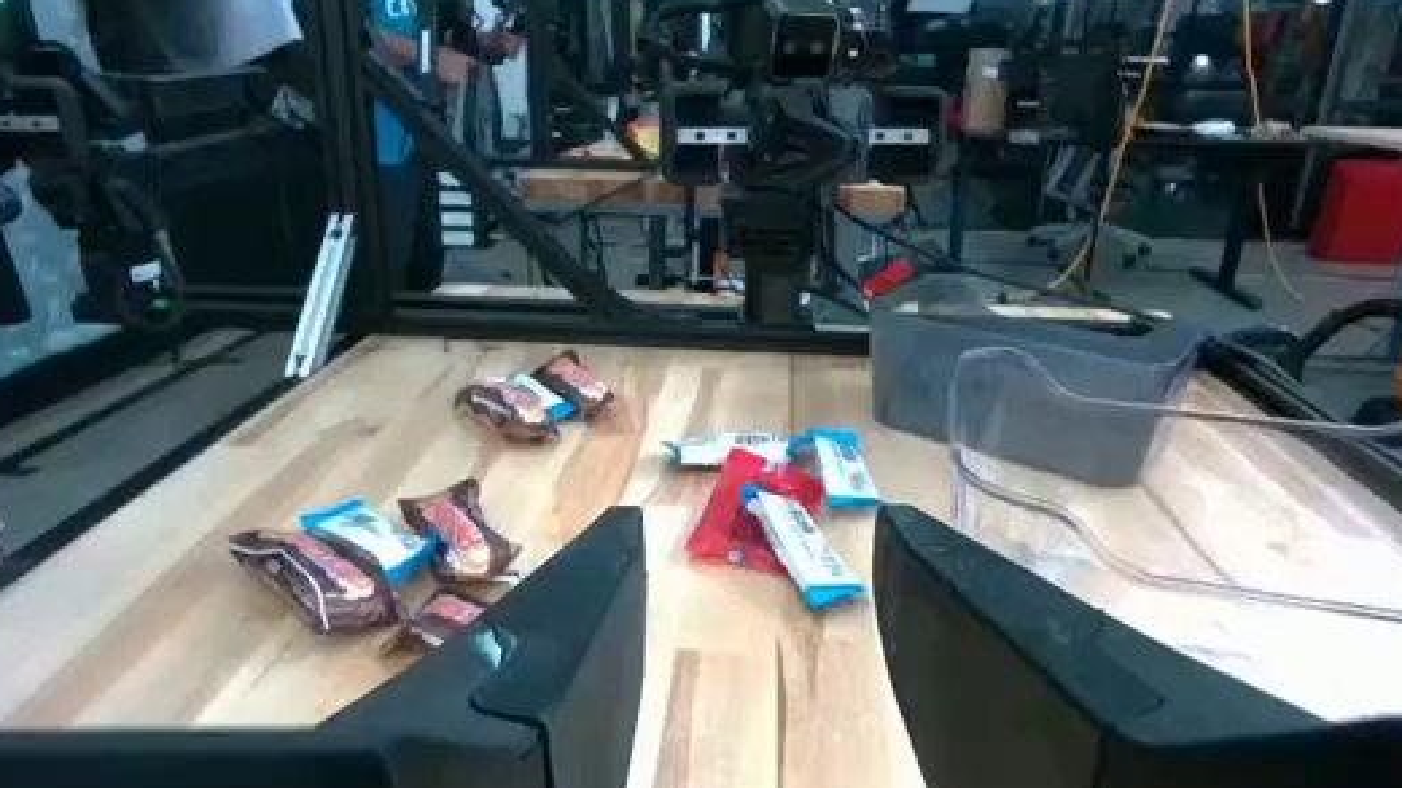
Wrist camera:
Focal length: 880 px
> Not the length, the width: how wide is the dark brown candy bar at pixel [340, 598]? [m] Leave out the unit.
0.028
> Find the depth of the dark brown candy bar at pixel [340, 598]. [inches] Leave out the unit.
14.8
